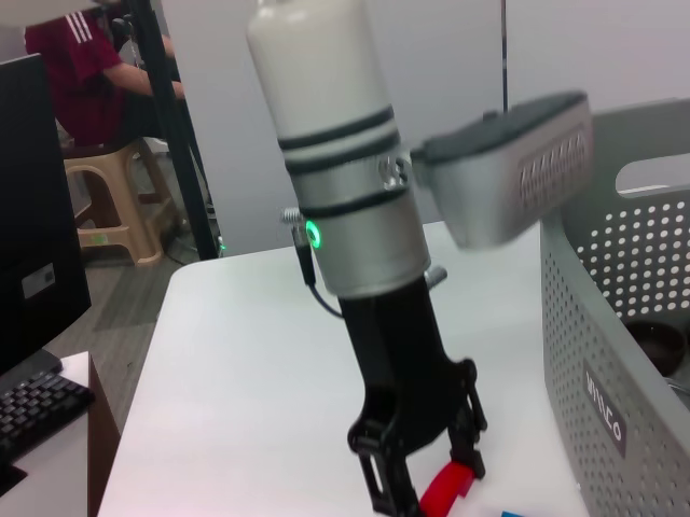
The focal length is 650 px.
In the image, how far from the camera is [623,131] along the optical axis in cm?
42.9

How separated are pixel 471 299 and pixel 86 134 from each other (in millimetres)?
1990

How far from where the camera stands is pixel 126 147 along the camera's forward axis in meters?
2.306

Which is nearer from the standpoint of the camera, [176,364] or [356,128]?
[356,128]

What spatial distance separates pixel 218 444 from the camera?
483mm

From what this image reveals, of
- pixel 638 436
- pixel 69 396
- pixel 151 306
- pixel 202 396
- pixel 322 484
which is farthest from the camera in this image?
pixel 151 306

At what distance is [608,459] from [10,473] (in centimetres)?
69.9

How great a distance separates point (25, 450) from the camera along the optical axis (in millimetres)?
796

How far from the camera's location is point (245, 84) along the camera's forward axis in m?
0.759

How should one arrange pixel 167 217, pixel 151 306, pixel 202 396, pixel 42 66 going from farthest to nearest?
pixel 167 217
pixel 151 306
pixel 42 66
pixel 202 396

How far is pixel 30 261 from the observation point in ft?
2.606

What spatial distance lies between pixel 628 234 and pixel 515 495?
0.197 metres

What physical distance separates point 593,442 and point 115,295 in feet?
6.790

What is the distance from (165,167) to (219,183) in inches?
85.62

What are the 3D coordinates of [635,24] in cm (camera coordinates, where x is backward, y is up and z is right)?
(-76.1, 27.5, 32.7)

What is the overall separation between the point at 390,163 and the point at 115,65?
6.504 ft

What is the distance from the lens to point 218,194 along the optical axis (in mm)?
822

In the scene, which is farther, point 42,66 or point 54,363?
point 54,363

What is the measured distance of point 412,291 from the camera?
0.317 meters

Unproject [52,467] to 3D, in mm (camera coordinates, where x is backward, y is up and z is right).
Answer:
(-775, -242, -351)

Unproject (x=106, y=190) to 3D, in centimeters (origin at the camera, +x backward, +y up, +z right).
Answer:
(-242.5, 26.8, -90.3)

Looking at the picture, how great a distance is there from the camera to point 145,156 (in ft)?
8.293
